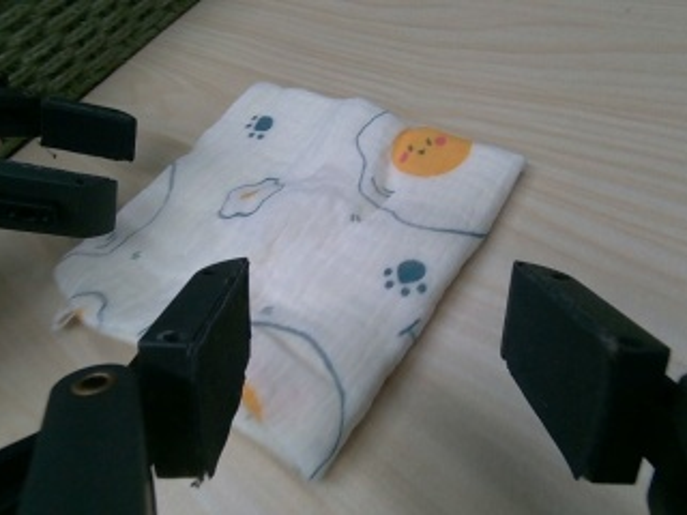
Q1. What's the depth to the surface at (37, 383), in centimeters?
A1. Around 20.5 cm.

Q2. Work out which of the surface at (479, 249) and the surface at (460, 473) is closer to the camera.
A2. The surface at (460, 473).

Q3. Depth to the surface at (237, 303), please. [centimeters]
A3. Around 8.8 cm.

